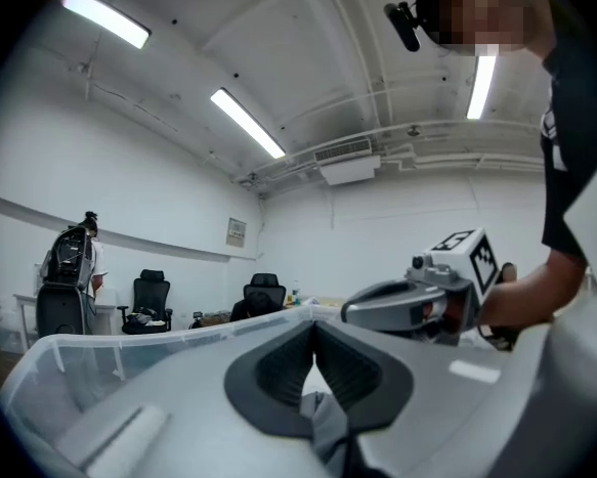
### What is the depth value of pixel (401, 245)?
Looks like 2.18 m.

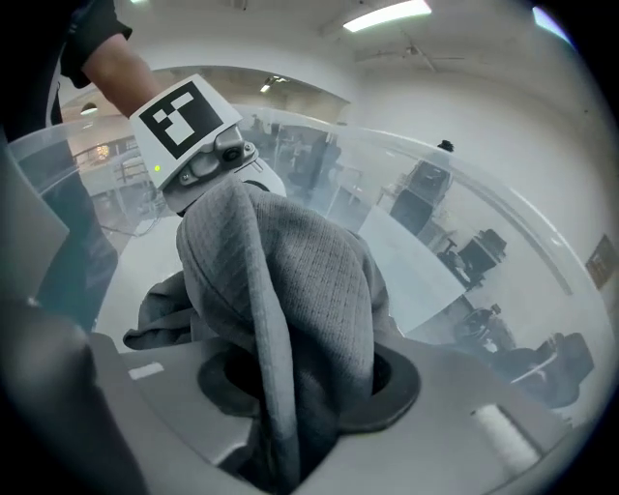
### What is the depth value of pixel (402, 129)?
Looks like 1.91 m.

